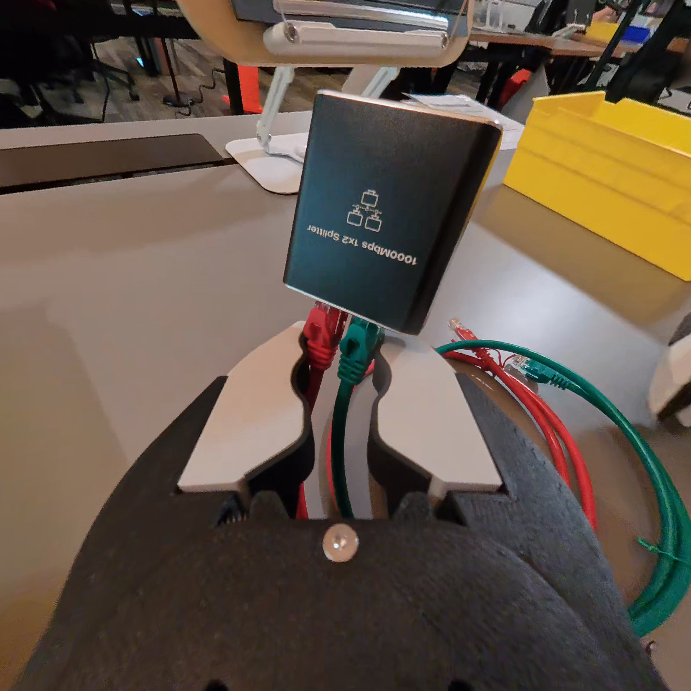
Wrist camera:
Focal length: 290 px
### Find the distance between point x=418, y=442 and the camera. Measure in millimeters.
72 millimetres

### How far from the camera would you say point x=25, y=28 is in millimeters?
1025 millimetres

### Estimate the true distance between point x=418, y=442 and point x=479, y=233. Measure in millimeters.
361 millimetres

